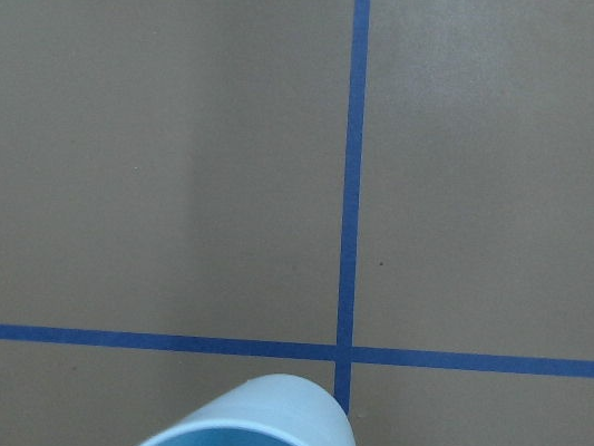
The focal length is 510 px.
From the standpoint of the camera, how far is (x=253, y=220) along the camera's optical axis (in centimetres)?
33.0

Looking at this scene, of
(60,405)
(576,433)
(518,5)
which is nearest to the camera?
(576,433)

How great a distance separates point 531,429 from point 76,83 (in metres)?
0.363

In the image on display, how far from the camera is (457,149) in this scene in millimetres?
315

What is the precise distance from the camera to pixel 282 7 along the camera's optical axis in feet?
1.099

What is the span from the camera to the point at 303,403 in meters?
0.198

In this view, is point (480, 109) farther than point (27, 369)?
No

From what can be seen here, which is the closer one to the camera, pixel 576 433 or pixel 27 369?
pixel 576 433

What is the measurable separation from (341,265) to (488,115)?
0.130 meters

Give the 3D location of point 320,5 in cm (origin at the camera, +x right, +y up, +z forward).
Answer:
(1.5, 13.9, 33.2)

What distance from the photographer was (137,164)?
1.123ft

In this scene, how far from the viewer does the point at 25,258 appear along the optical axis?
13.73 inches

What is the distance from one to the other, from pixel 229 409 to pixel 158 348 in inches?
6.65

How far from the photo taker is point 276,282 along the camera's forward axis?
32.5cm

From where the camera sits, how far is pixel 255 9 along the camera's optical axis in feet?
1.107

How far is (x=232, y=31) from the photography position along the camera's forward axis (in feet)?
1.111

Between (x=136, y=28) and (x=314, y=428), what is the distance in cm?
28.6

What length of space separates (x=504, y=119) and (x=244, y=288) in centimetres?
19.2

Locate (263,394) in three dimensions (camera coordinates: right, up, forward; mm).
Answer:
(-13, -67, 201)

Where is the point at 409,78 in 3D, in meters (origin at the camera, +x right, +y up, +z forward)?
(0.071, 0.090, 0.322)

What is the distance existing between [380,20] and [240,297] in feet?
0.644

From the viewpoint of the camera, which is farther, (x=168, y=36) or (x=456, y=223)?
(x=168, y=36)

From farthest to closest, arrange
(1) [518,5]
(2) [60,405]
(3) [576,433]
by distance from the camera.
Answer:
(2) [60,405] → (1) [518,5] → (3) [576,433]
